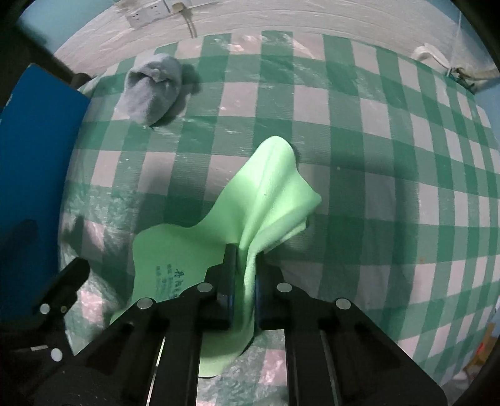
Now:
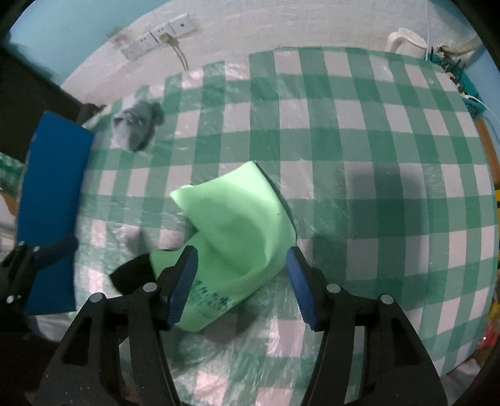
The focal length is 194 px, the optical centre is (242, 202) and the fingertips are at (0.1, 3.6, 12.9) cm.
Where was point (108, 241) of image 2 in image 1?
[107, 256]
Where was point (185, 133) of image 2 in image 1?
[235, 110]
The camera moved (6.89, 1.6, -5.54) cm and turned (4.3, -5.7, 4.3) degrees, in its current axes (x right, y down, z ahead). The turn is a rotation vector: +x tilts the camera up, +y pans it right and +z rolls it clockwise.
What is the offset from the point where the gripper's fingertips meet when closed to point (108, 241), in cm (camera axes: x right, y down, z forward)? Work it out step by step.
Match in image 1: (107, 256)
Lens distortion: large, but it has little effect on this depth
With the camera's turn undone = (107, 256) rotated by (-4.3, 5.7, -4.3) degrees = (136, 277)
Parallax in y = 277 - 241 = 36 px
Pixels from centre = 277 - 202 = 75 px
Depth = (focal length · move down - pixels from centre · move ahead) / parallax = (194 · 1.6 - 75 · (-5.54)) / 36 = (310.4 - (-415.5)) / 36 = 725.9 / 36 = 20.2 cm
Right of the camera ≈ -17.2 cm
Down from the camera ≈ 5.0 cm
Offset = (right, down, depth) - fingertips = (-17.2, 5.0, 20.2) - (0.1, 3.6, 12.9) = (-17.3, 1.4, 7.3) cm
Is that point where the fingertips would close? no
